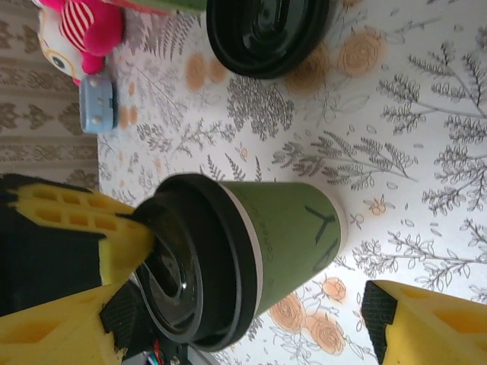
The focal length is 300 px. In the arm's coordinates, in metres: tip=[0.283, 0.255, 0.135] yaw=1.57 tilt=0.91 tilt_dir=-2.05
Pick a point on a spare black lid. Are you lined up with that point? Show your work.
Spare black lid: at (266, 30)
Where the gripper would land, going straight down: (404, 230)
Gap right in the picture ≈ -0.086 m
Gap up in the picture ≈ 0.138 m
Picture right, in the arm's axes = (cos(yaw), sin(yaw)) = (cos(1.57), sin(1.57)) = (0.001, 1.000)
Picture up, in the arm's axes = (-sin(yaw), cos(yaw)) = (-1.000, 0.001)
Move = gap right × picture right + gap up × picture up = -0.086 × (0.001, 1.000) + 0.138 × (-1.000, 0.001) = (-0.138, -0.086) m
Target = tip + move = (0.283, 0.255) + (-0.138, -0.086) = (0.145, 0.169) m
Distance to move = √((-0.138)² + (-0.086)²) = 0.163 m
Lined up (within 0.02 m)? 0.163 ≥ 0.02, so no
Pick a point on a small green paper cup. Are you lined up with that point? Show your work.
Small green paper cup: at (297, 232)
Where the gripper would land, going straight down: (404, 230)
Gap right in the picture ≈ -0.030 m
Gap up in the picture ≈ 0.005 m
Picture right, in the arm's axes = (cos(yaw), sin(yaw)) = (cos(1.57), sin(1.57)) = (0.001, 1.000)
Picture up, in the arm's axes = (-sin(yaw), cos(yaw)) = (-1.000, 0.001)
Move = gap right × picture right + gap up × picture up = -0.030 × (0.001, 1.000) + 0.005 × (-1.000, 0.001) = (-0.005, -0.030) m
Target = tip + move = (0.283, 0.255) + (-0.005, -0.030) = (0.278, 0.225) m
Distance to move = √((-0.005)² + (-0.030)²) = 0.030 m
Lined up (within 0.02 m)? 0.030 ≥ 0.02, so no
